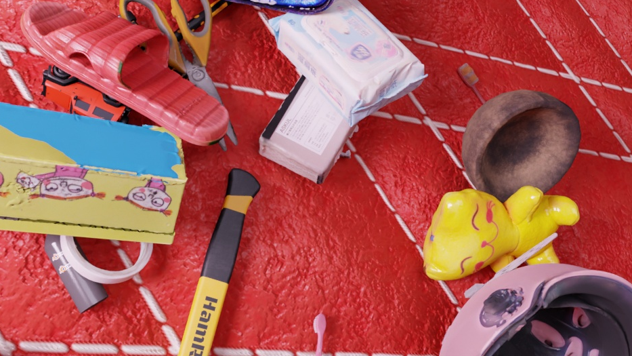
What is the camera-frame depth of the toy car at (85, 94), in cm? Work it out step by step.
Opposite edges: (42, 74), (127, 122)
Physical size across the line of sight ≈ 10.6 cm
Apparent size = √((127 − 42)² + (122 − 74)²) = 98 px
Focal length ≈ 620 px
Distance = focal length × physical size ÷ apparent size = 620 × 10.6 ÷ 98 = 67.1 cm
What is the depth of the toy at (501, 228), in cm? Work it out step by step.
Opposite edges: (423, 242), (579, 214)
Physical size across the line of sight ≈ 20.2 cm
Apparent size = √((579 − 423)² + (242 − 214)²) = 158 px
Distance = focal length × physical size ÷ apparent size = 620 × 20.2 ÷ 158 = 79.3 cm
